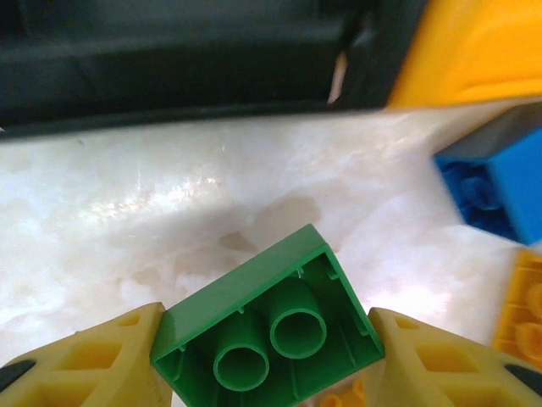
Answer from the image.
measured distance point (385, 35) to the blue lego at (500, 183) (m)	0.059
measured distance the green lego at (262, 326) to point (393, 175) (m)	0.076
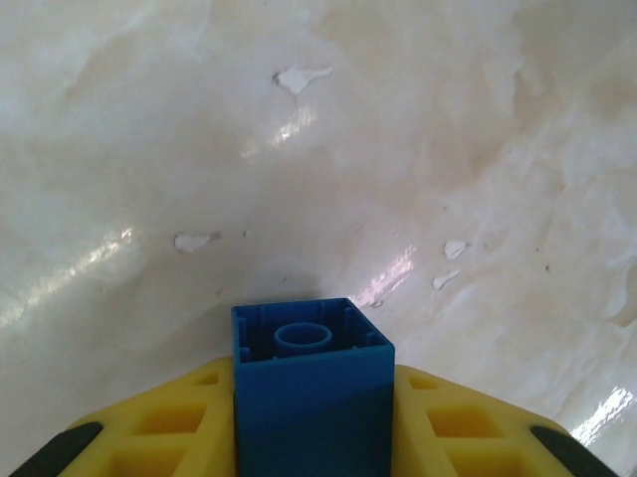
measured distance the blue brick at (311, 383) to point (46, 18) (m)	0.099
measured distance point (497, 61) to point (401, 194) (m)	0.053
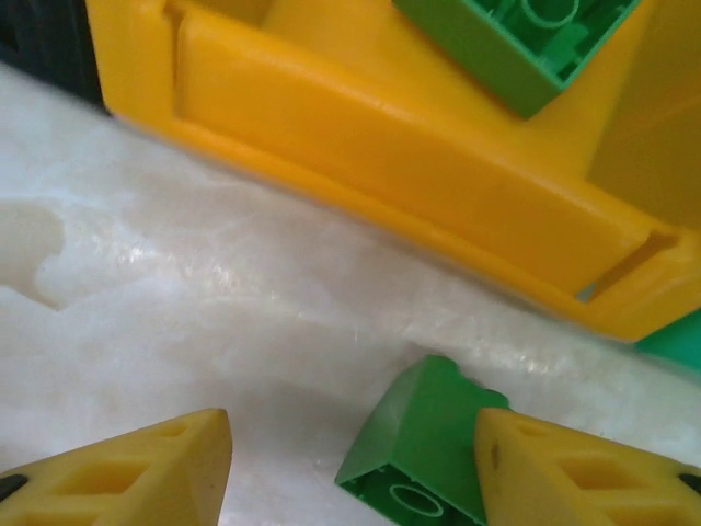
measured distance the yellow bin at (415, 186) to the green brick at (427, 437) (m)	0.054
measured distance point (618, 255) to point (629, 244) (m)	0.003
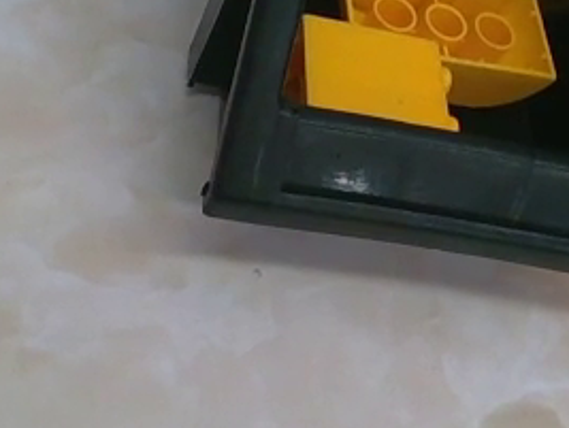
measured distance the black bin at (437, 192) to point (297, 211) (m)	0.035
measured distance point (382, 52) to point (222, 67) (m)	0.041
